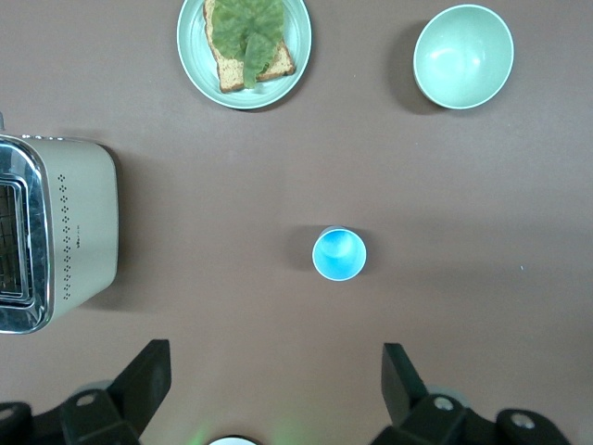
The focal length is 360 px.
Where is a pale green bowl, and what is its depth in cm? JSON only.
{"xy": [464, 53], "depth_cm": 52.8}
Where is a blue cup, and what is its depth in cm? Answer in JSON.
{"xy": [338, 249], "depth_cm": 58.9}
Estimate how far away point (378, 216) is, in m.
0.589
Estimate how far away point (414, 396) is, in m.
0.114
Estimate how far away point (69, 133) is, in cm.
58.1
